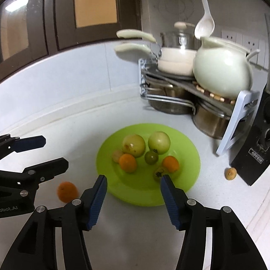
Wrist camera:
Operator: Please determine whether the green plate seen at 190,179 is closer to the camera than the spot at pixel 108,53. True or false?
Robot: True.
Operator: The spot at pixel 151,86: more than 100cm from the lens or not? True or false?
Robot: False.
